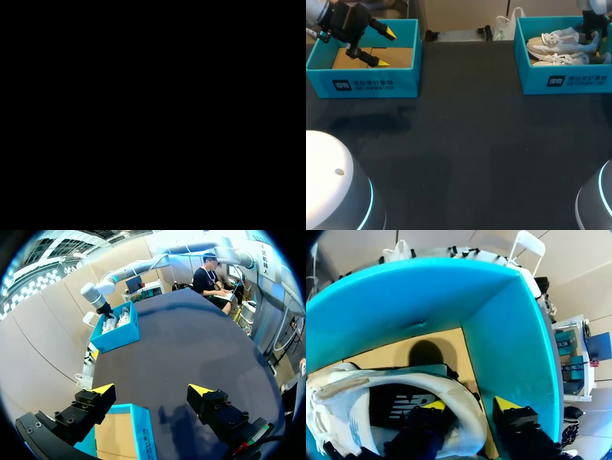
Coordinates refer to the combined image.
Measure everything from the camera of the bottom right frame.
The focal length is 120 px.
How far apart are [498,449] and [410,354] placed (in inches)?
9.53

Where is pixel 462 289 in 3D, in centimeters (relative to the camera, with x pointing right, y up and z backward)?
(0.2, 4.3, -8.9)

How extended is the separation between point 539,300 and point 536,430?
151.7 centimetres

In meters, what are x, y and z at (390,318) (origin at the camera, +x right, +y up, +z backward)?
(-0.062, 0.024, -0.096)

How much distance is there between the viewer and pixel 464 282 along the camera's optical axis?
80 millimetres

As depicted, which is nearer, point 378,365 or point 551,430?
point 551,430

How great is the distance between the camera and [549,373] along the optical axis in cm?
7.1

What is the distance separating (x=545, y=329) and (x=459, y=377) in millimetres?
141

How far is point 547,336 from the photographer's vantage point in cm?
7.3

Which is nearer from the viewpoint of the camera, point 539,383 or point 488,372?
point 539,383

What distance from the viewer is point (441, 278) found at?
0.225 ft

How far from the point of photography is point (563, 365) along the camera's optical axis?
88.9 cm

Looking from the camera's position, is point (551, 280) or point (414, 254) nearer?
point (414, 254)

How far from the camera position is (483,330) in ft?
0.46

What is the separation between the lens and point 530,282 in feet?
2.99

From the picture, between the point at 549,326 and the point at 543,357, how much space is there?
333mm

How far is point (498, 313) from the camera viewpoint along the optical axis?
11.0 centimetres

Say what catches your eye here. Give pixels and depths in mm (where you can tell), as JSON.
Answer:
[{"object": "box wall", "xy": [511, 326], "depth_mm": 99}, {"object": "shoe", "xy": [354, 383]}]
